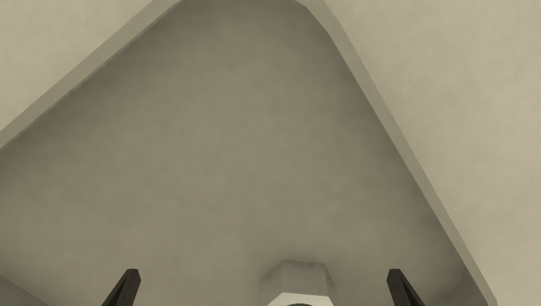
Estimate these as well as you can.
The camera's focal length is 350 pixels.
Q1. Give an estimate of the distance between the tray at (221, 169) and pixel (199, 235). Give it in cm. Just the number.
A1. 3.6

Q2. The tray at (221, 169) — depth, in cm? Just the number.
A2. 13.0

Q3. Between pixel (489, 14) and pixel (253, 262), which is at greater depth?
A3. pixel (253, 262)

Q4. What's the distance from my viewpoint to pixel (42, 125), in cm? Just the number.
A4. 12.2

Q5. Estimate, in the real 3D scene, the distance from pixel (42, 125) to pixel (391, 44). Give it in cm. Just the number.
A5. 12.0

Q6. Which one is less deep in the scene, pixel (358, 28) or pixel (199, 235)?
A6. pixel (358, 28)

